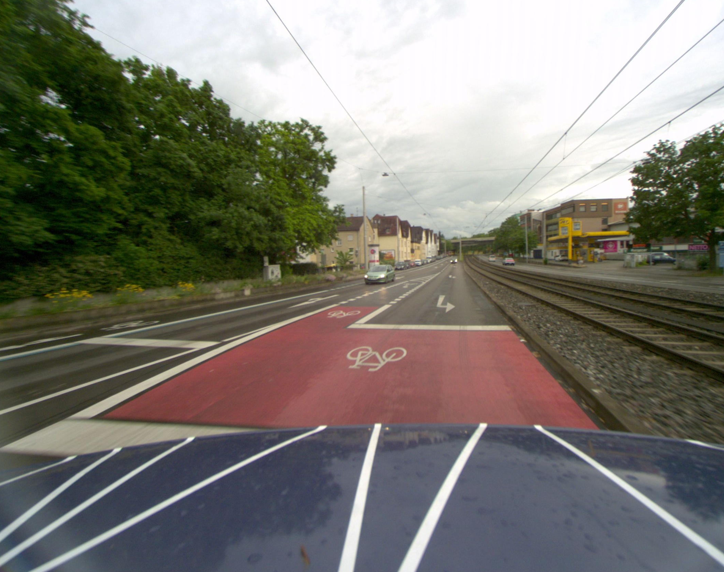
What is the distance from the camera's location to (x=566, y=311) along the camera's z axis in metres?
9.67

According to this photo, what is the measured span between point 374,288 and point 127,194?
14060 millimetres

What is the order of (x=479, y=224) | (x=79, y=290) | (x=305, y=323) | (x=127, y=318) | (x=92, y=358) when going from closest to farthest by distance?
(x=92, y=358) → (x=305, y=323) → (x=127, y=318) → (x=79, y=290) → (x=479, y=224)

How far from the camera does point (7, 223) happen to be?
939 centimetres

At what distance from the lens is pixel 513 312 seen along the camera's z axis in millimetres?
8900

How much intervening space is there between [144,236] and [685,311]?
70.9 feet

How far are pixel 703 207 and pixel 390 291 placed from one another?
2690 cm

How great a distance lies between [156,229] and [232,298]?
5618mm

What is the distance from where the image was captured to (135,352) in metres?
6.79

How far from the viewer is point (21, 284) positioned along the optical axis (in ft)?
37.0

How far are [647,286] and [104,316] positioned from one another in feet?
75.8

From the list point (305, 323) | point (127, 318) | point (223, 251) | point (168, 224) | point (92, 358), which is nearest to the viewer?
point (92, 358)

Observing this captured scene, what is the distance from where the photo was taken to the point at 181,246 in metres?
18.8

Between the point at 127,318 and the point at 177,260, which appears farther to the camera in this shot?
the point at 177,260

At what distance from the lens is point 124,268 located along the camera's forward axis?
14036 mm

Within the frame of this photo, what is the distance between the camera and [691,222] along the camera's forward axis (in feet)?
82.3

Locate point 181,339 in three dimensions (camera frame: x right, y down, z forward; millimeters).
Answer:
(-4367, 1273, 7943)

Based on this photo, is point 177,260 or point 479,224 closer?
point 177,260

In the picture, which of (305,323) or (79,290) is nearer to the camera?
(305,323)

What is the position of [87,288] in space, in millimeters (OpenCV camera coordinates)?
(-10850, 71, 13039)

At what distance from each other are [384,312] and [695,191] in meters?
28.3

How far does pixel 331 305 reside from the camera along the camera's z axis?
13.0 m

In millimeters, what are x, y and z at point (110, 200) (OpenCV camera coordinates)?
(-9641, -3310, 12378)
